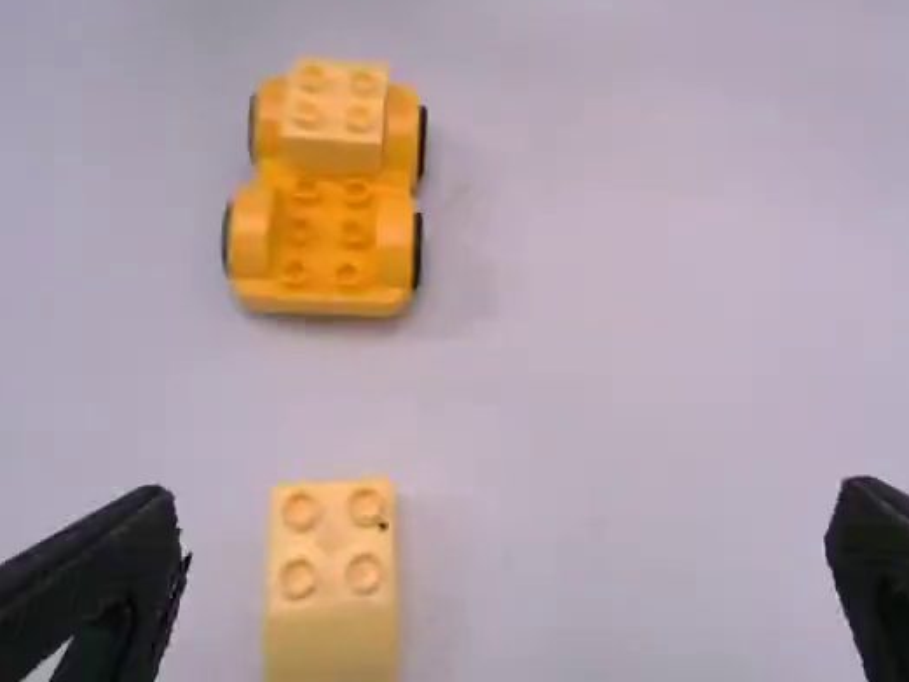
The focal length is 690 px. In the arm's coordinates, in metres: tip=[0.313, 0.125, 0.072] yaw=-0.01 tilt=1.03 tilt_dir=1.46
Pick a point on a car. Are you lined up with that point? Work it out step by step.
Car: at (328, 192)
Where the gripper would land, going straight down: (442, 615)
Gap right in the picture ≈ -0.045 m
Gap up in the picture ≈ 0.124 m
Picture right, in the arm's axes = (cos(yaw), sin(yaw)) = (cos(-0.01), sin(-0.01)) = (1.000, -0.010)
Picture up, in the arm's axes = (-sin(yaw), cos(yaw)) = (0.010, 1.000)
Move = gap right × picture right + gap up × picture up = -0.045 × (1.000, -0.010) + 0.124 × (0.010, 1.000) = (-0.044, 0.124) m
Target = tip + move = (0.313, 0.125) + (-0.044, 0.124) = (0.269, 0.249) m
Distance to move = √((-0.044)² + 0.124²) = 0.132 m
Lined up (within 0.02 m)? 0.132 ≥ 0.02, so no
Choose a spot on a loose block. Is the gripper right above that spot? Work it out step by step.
Loose block: at (332, 578)
Where the gripper would land, going straight down: (442, 615)
Gap right in the picture ≈ -0.029 m
Gap up in the picture ≈ 0.006 m
Picture right, in the arm's axes = (cos(yaw), sin(yaw)) = (cos(-0.01), sin(-0.01)) = (1.000, -0.010)
Picture up, in the arm's axes = (-sin(yaw), cos(yaw)) = (0.010, 1.000)
Move = gap right × picture right + gap up × picture up = -0.029 × (1.000, -0.010) + 0.006 × (0.010, 1.000) = (-0.029, 0.006) m
Target = tip + move = (0.313, 0.125) + (-0.029, 0.006) = (0.284, 0.131) m
Distance to move = √((-0.029)² + 0.006²) = 0.030 m
Lined up (within 0.02 m)? 0.030 ≥ 0.02, so no
